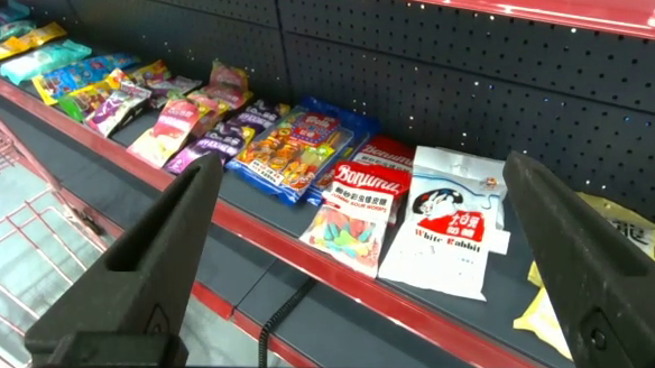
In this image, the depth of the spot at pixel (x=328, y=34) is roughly 65.2cm.
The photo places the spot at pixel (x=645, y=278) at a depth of 7.6cm.
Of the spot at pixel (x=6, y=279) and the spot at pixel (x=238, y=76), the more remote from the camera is the spot at pixel (x=6, y=279).
